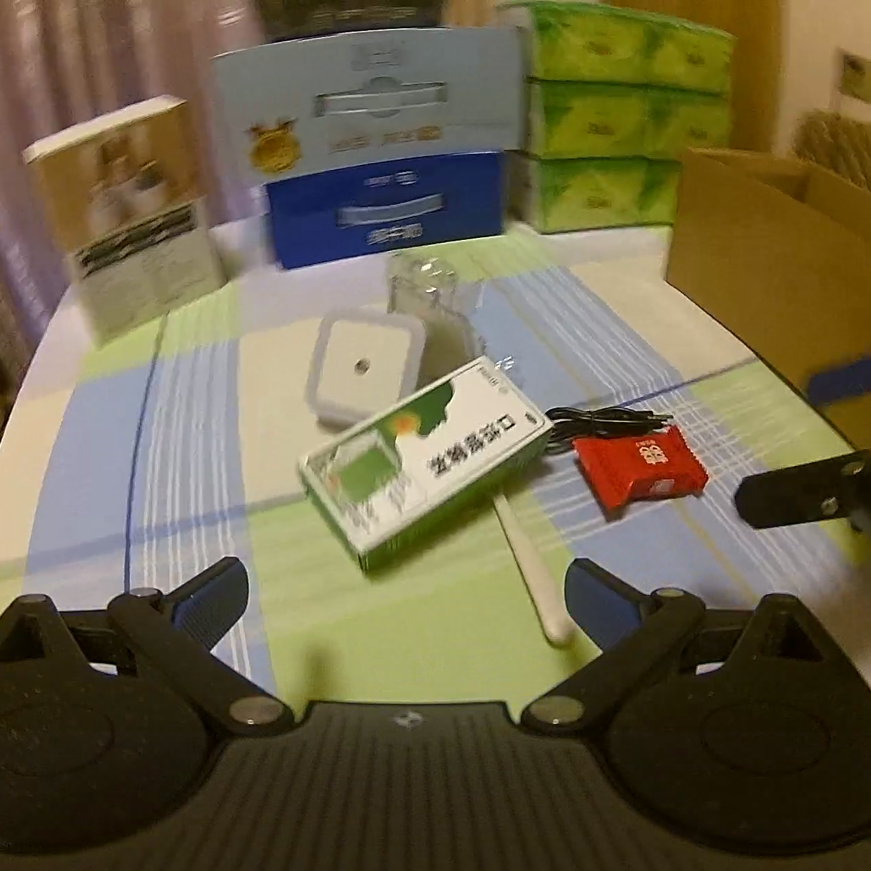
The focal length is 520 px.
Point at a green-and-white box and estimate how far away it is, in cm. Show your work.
Pixel: (426, 465)
Edge pixels: (396, 405), (461, 506)
Size in the image = √((461 − 396)² + (506 − 405)²) = 120 px
Actual size ≈ 5.7 cm
Distance = focal length × actual size ÷ size in the image = 520 × 5.7 ÷ 120 = 24.7 cm
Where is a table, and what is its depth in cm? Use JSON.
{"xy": [89, 440], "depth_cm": 30.4}
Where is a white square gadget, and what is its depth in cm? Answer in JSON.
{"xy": [364, 361], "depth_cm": 27.8}
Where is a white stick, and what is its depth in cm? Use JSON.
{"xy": [533, 564], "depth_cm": 22.5}
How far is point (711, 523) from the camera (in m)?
0.232
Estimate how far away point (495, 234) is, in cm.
47.9
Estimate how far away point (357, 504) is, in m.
0.219
